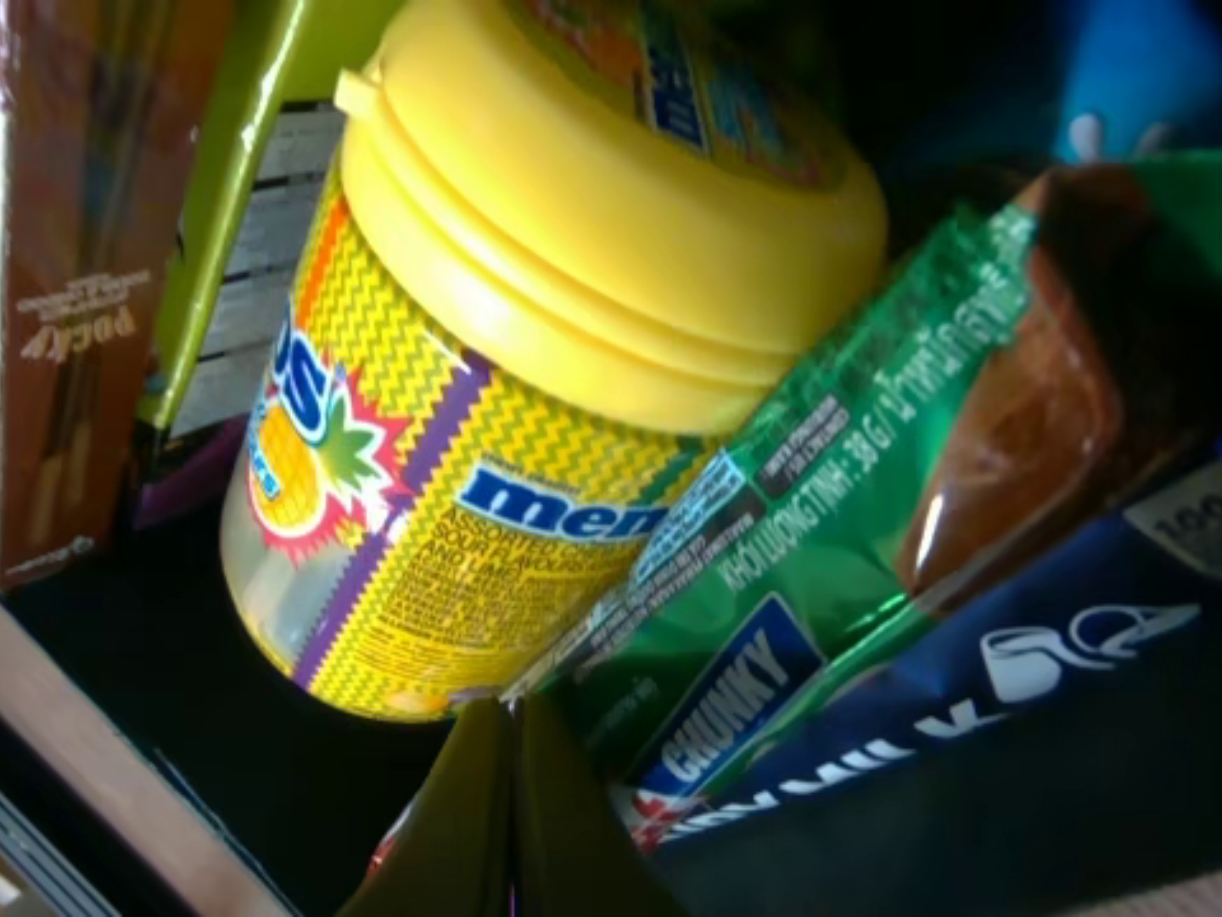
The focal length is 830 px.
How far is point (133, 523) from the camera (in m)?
0.160
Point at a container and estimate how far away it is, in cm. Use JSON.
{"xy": [586, 258], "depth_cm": 6.9}
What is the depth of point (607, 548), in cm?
9.3
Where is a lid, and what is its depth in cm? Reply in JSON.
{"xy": [637, 250], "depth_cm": 6.9}
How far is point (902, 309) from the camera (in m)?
0.069
